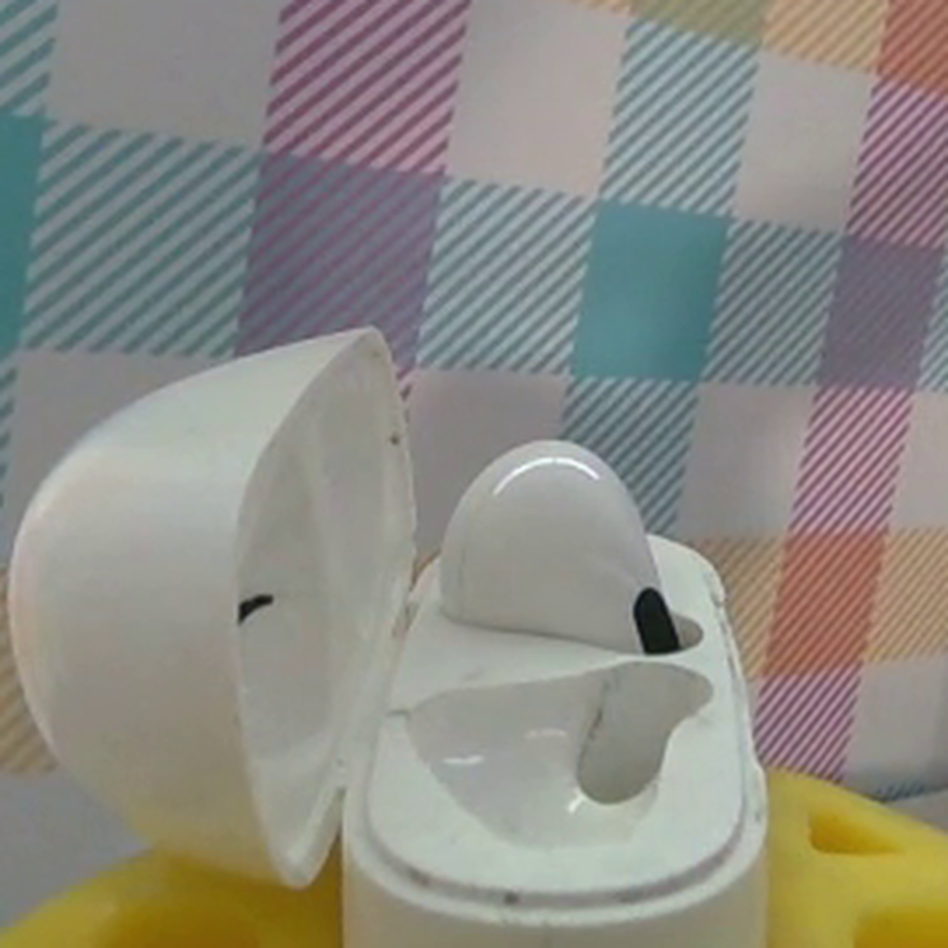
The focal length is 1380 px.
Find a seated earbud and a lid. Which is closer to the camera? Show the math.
Seated earbud: pixel (547, 550), depth ~ 8.1 cm
Lid: pixel (211, 557), depth ~ 6.0 cm
Comparison: 6.0 < 8.1
Closer to the camera: lid
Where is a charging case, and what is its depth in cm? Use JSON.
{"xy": [547, 802], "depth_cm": 6.3}
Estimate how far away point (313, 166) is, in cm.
58.0
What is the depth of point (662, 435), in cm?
72.4
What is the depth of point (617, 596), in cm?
8.0
